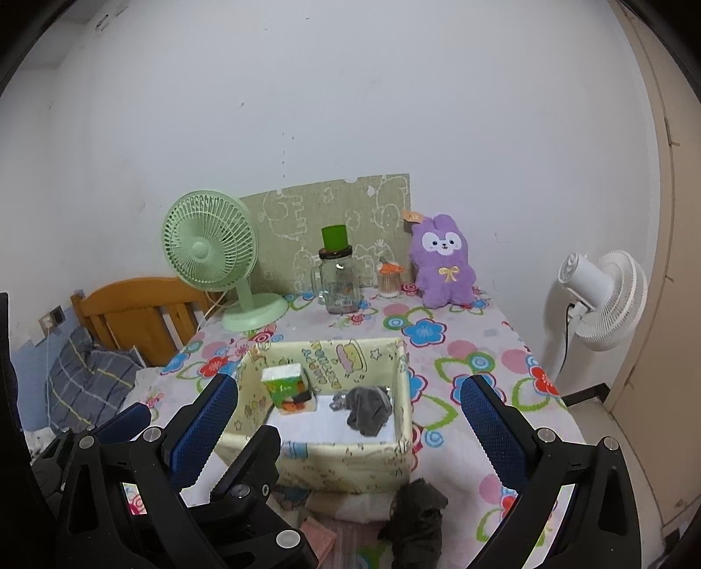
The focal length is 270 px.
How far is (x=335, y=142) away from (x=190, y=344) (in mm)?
585

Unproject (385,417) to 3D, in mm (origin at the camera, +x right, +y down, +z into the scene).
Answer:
(43, 136, 290)

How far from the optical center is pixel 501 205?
1.933 ft

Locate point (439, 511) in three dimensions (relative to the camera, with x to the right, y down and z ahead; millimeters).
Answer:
(82, 191, 178)

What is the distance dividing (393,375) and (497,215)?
1.756 feet

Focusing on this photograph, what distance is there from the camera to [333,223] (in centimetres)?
65.2

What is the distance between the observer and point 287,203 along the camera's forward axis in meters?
0.64

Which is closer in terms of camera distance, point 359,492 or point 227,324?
point 359,492

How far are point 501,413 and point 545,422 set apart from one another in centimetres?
29.0

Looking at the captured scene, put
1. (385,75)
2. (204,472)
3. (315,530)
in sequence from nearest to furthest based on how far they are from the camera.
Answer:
(315,530)
(204,472)
(385,75)

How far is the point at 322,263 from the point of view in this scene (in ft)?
1.83

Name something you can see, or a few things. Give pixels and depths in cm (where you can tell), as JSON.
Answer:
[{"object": "purple plush bunny", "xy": [441, 263], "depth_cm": 54.4}, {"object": "green desk fan", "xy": [210, 254], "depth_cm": 45.9}, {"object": "white floor fan", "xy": [605, 298]}, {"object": "grey sock", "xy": [367, 410], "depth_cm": 28.0}, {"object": "green tissue pack", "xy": [288, 388], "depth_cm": 30.8}, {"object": "pale yellow fabric bin", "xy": [324, 455], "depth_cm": 19.0}]

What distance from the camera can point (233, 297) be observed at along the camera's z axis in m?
0.75

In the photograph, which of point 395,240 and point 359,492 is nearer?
point 359,492

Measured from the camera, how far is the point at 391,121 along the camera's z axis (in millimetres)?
529

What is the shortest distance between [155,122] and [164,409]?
78.8 centimetres

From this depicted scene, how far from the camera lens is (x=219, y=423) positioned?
86 millimetres

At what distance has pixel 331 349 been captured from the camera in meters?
0.33
